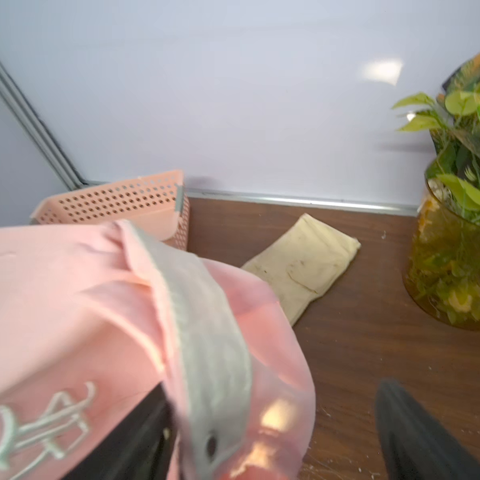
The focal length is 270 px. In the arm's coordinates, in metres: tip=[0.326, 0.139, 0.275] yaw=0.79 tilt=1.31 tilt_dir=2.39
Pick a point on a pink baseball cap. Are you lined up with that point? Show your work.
Pink baseball cap: at (30, 327)
Going straight down, the gripper lands: below the image
Error right in the image ≈ -0.114 m
Error up in the image ≈ 0.032 m
Image right, in the arm's axes = (cos(yaw), sin(yaw)) = (cos(0.79), sin(0.79)) = (0.704, 0.710)
Image up, in the arm's axes = (-sin(yaw), cos(yaw)) = (-0.710, 0.704)
Move = error right × image right + error up × image up = -0.114 × (0.704, 0.710) + 0.032 × (-0.710, 0.704) = (-0.103, -0.058) m
Target = tip + move = (0.326, 0.139) + (-0.103, -0.058) = (0.223, 0.081) m
Length of the move = √((-0.103)² + (-0.058)²) = 0.118 m
Lined up (within 0.02 m)? 0.118 ≥ 0.02, so no
